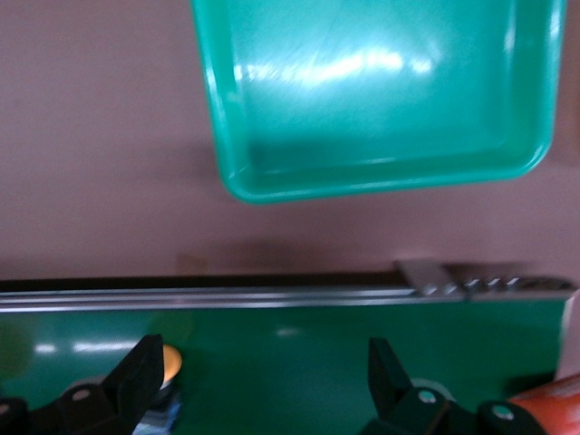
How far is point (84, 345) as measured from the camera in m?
0.278

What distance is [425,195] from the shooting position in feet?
0.979

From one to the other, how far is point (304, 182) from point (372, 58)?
0.357 ft

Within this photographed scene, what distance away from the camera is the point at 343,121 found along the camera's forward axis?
0.933 feet

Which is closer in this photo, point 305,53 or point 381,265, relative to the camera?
point 305,53

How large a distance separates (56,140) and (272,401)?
28.7 cm

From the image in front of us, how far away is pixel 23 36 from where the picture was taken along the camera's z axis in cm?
27.6

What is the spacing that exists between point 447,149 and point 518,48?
0.281 feet

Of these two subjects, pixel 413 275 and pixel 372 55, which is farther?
pixel 413 275

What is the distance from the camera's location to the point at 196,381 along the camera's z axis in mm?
282

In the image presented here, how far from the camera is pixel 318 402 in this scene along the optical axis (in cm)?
28.3

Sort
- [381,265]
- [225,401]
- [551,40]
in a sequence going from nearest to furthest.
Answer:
[551,40]
[225,401]
[381,265]

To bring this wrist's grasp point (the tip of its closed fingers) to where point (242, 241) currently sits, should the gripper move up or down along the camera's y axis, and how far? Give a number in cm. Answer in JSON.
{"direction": "up", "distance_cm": 3.9}

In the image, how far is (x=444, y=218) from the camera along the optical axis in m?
0.303

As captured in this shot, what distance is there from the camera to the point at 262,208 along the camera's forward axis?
1.014 feet

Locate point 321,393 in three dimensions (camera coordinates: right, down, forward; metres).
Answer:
(0.023, 0.141, 0.280)

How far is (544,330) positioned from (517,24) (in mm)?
226

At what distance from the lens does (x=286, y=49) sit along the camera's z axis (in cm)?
27.0

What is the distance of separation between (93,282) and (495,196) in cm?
37.8

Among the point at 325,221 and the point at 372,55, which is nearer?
the point at 372,55

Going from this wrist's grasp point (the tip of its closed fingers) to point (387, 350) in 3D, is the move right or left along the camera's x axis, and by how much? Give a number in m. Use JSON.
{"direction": "right", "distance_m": 0.047}

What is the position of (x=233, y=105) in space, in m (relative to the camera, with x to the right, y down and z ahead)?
(-0.047, -0.090, 0.278)

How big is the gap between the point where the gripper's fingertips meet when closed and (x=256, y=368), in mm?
127

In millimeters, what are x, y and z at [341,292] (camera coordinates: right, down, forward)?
(37, 55, 265)

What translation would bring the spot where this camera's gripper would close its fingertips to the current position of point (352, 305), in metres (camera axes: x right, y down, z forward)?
(0.055, 0.004, 0.092)

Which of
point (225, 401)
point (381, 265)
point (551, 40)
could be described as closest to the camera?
point (551, 40)

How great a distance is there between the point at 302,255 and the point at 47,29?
0.276 m
